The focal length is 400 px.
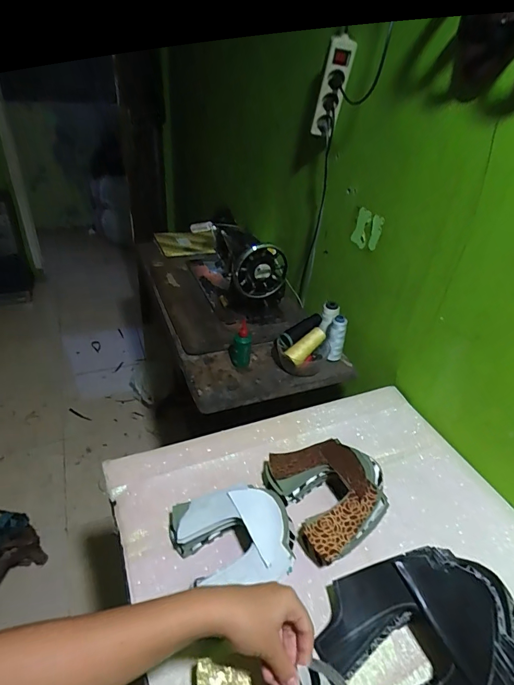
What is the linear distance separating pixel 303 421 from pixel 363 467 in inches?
7.69

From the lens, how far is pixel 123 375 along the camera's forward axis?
188.3 cm

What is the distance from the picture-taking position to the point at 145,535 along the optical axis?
1.895 feet

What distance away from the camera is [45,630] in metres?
0.314

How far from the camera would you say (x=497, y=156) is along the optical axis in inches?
21.97

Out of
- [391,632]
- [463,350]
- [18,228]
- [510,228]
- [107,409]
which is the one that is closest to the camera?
[391,632]

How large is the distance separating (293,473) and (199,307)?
1.857 feet

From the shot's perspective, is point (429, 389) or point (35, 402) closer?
point (429, 389)

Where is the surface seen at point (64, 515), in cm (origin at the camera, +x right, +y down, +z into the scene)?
(-63.9, 57.3, 131.3)

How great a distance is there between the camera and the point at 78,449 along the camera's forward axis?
60.57 inches

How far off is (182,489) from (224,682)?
274mm

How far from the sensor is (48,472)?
146.2 centimetres

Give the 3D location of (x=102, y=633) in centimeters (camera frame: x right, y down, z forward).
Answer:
(-12.7, 23.8, 32.5)

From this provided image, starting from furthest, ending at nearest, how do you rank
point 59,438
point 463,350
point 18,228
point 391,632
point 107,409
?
point 18,228 → point 107,409 → point 59,438 → point 463,350 → point 391,632

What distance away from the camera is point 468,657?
0.424 metres

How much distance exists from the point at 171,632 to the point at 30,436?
147.9cm

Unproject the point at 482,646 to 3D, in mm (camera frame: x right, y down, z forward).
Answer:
(241, 325, 423)

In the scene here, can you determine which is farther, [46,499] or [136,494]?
[46,499]

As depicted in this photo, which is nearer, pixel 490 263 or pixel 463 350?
pixel 490 263

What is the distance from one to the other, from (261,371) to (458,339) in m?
0.404

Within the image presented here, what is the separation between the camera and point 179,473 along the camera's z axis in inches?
26.26

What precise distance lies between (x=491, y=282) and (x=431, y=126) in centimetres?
28.5

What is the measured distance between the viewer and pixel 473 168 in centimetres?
61.1
